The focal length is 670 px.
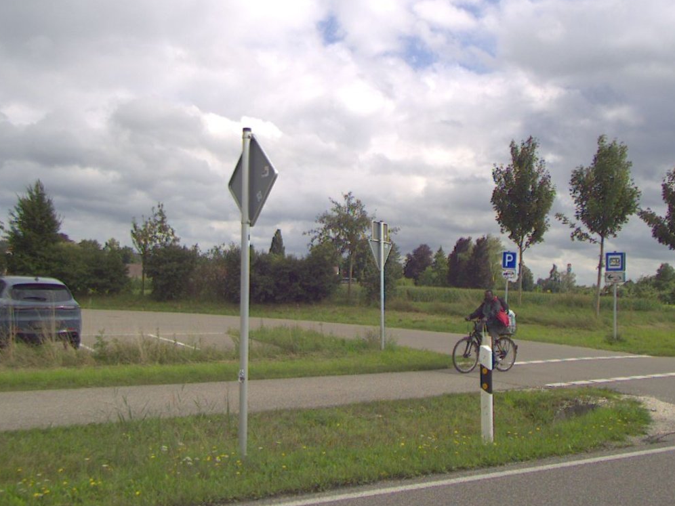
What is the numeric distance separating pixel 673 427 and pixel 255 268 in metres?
26.5

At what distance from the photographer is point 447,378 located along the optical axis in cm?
1216

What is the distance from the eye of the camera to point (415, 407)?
968cm

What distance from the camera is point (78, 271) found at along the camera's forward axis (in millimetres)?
35011

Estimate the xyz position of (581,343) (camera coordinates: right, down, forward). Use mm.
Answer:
(7340, 2658, 20552)

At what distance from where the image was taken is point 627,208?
1031 inches

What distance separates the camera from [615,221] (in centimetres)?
2644

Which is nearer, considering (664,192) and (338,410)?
(338,410)

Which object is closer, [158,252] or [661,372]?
[661,372]

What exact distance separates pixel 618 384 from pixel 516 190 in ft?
63.6

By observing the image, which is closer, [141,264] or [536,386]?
[536,386]

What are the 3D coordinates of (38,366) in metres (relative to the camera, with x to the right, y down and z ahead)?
(-5.25, 1.91, 11.34)

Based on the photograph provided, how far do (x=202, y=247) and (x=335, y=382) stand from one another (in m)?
24.6

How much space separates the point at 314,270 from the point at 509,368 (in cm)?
1977

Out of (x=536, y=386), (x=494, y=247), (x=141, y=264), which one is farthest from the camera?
(x=141, y=264)

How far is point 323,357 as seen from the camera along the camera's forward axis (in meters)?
14.3

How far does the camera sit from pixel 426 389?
35.4ft

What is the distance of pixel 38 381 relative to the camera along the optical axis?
1015 cm

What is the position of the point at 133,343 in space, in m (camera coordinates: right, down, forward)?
(-4.33, 1.85, 13.82)

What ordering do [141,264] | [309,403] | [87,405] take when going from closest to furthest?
[87,405]
[309,403]
[141,264]

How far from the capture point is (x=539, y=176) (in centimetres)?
3047

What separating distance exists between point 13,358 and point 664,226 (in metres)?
28.5

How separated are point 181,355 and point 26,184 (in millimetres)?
26494
